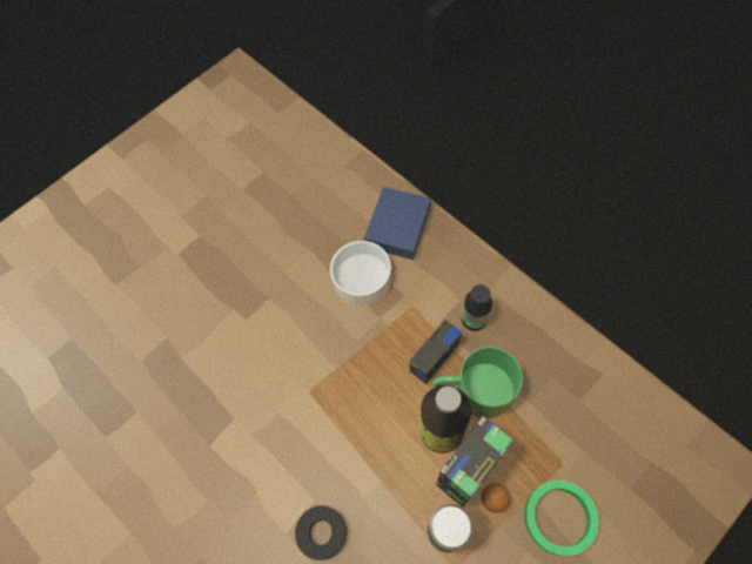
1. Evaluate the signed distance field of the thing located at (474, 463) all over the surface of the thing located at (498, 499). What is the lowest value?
0.7 centimeters.
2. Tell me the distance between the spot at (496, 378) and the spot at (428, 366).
11.9 centimeters.
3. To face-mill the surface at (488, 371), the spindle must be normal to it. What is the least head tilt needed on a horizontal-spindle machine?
89 degrees.
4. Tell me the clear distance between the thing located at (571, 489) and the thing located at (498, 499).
2.4 centimeters.
